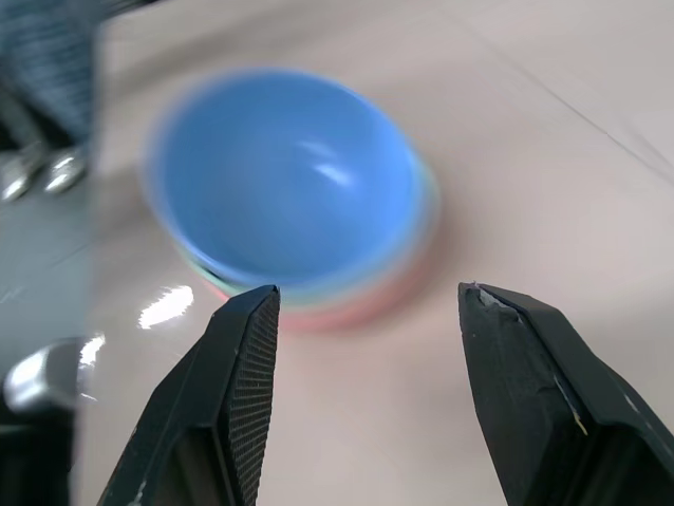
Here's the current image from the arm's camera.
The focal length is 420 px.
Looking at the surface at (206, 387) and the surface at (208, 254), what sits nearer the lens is the surface at (206, 387).
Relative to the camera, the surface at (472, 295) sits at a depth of 9.7 cm.
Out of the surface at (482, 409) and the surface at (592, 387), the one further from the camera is the surface at (482, 409).
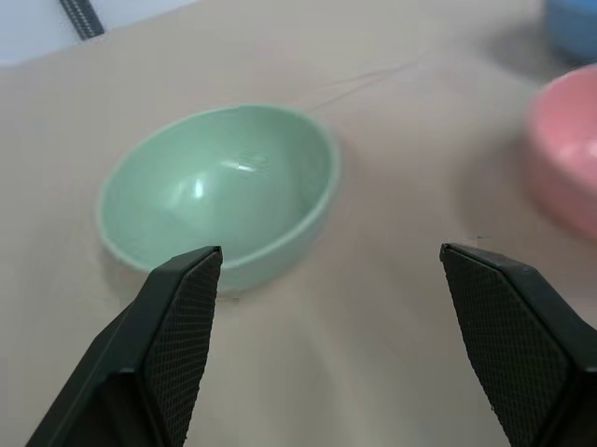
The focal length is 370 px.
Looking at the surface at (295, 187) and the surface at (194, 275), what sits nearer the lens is the surface at (194, 275).
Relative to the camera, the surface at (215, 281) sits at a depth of 9.7 cm.
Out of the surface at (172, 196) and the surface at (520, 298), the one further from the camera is the surface at (172, 196).
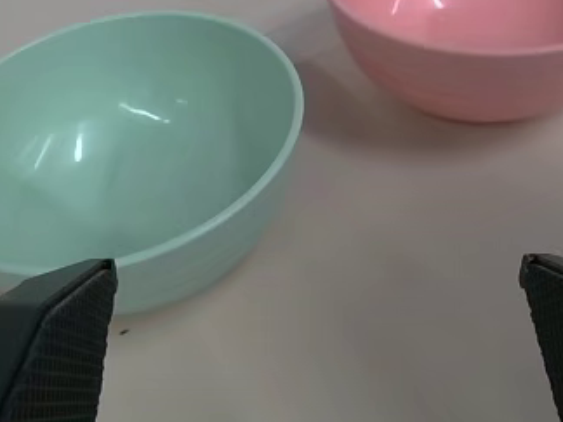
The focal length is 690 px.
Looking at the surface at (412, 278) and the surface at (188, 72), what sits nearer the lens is the surface at (412, 278).
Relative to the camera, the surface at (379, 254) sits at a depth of 25.2 cm.
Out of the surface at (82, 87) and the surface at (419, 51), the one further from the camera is the surface at (82, 87).
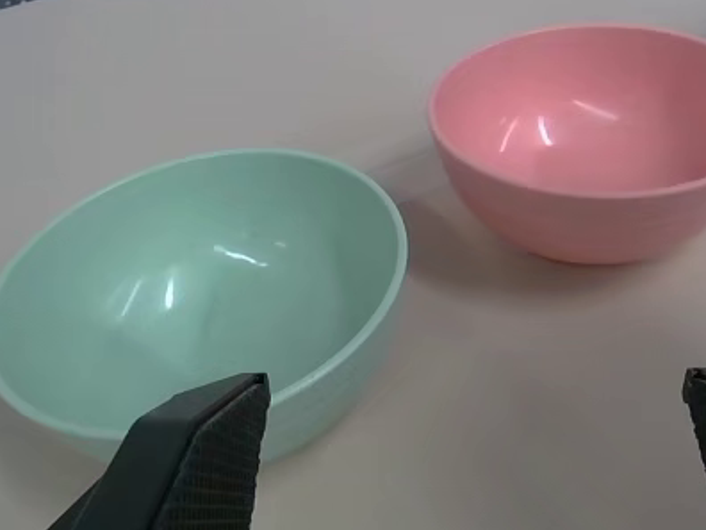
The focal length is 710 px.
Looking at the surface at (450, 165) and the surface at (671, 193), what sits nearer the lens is the surface at (671, 193).
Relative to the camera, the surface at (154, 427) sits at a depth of 7.7 cm.
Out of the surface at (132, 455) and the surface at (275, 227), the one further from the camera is the surface at (275, 227).
